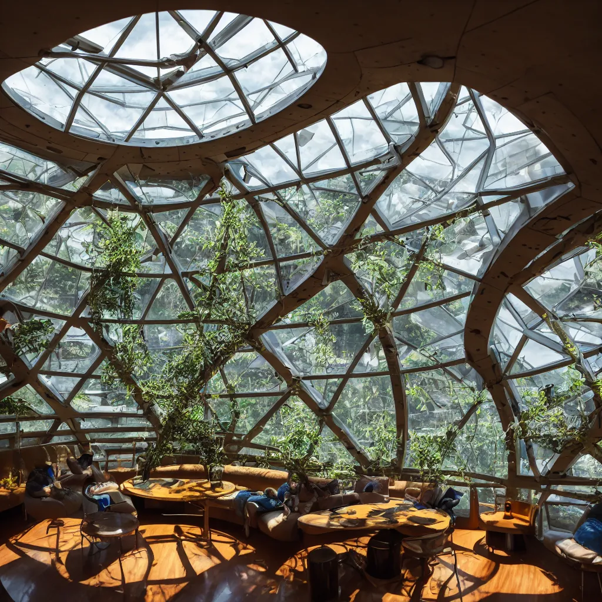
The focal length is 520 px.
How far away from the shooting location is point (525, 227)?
30.9 ft

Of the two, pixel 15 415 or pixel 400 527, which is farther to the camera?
pixel 15 415

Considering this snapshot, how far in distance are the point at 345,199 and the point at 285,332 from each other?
15.3ft

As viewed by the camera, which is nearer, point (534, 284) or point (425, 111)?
point (425, 111)

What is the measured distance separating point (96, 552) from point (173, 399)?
3.24 meters

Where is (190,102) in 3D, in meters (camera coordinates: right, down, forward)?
(-1.81, -3.26, 8.51)

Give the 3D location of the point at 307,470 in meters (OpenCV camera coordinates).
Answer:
(0.14, 3.75, 11.50)

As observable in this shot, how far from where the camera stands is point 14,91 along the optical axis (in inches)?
273

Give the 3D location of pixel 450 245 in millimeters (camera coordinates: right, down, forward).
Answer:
(3251, -1212, 11312)

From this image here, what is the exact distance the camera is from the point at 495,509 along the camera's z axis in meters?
11.7

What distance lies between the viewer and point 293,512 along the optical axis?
431 inches

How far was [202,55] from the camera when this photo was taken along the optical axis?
285 inches

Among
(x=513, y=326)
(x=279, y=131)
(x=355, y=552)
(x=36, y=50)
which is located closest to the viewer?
(x=36, y=50)

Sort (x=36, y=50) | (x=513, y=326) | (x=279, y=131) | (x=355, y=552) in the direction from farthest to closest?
1. (x=513, y=326)
2. (x=355, y=552)
3. (x=279, y=131)
4. (x=36, y=50)

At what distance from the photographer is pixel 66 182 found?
1059 cm

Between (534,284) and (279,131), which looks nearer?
(279,131)

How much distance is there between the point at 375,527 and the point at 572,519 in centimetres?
619

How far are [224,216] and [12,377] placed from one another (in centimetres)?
866

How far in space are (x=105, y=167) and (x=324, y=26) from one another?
249 inches

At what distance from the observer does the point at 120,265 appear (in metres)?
10.8

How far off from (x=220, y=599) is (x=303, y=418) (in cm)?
532

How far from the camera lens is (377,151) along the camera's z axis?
32.0ft

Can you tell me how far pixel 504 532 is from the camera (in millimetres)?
10555
